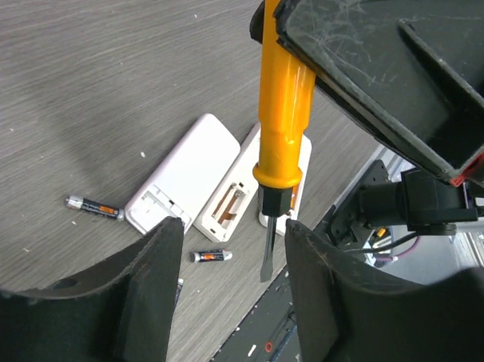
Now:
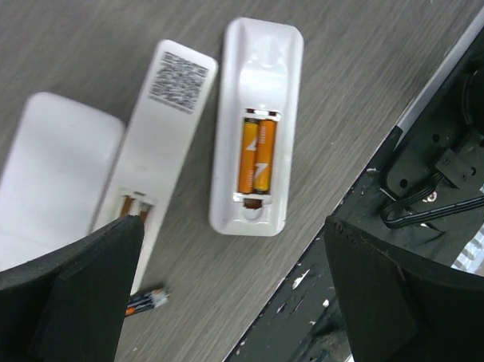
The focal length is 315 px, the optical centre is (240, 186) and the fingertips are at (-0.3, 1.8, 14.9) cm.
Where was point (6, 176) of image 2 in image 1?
[175, 155]
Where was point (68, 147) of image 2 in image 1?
[214, 147]
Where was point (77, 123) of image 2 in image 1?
[222, 139]
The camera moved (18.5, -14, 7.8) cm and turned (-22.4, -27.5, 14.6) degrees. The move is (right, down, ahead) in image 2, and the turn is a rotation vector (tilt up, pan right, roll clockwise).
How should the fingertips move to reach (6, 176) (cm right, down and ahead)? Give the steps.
In image 1: (175, 155)
Lens distortion: small
Without the rotation = (175, 155) rotated by (22.4, 27.5, -14.6) degrees = (307, 16)
Disparity in x = 307 − 6 = 301 px
Pixels from centre = 307 − 240 = 67 px
Depth = (focal length × move right − pixels from centre × move ahead) / disparity = (315 × 18.5 − 67 × 7.8) / 301 = (5827.5 − 522.6) / 301 = 5304.9 / 301 = 17.6 cm
Right of the camera ≈ -13.3 cm
Down from the camera ≈ -0.6 cm
Offset = (right, down, depth) − fingertips = (-13.3, -0.6, 17.6) − (-0.3, 1.8, 14.9) = (-13.0, -2.4, 2.7) cm
Would the fingertips close on that exact spot? no
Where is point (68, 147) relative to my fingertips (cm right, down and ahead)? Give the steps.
In image 1: (214, 147)
Lens distortion: small
Without the rotation = (214, 147) rotated by (22.4, 27.5, -14.6) degrees = (350, -14)
Disparity in x = 350 − 68 = 282 px
Pixels from centre = 350 − 240 = 110 px
Depth = (focal length × move right − pixels from centre × move ahead) / disparity = (315 × 18.5 − 110 × 7.8) / 282 = (5827.5 − 858) / 282 = 4969.5 / 282 = 17.6 cm
Right of the camera = (x − centre x) × depth / focal length = (68 − 240) × 17.6 / 315 = -9.6 cm
Down from the camera = (y − centre y) × depth / focal length = (147 − 186) × 17.6 / 315 = -2.2 cm
Offset = (right, down, depth) − fingertips = (-9.6, -2.2, 17.6) − (-0.3, 1.8, 14.9) = (-9.3, -4.0, 2.7) cm
Would the fingertips close on that exact spot? no
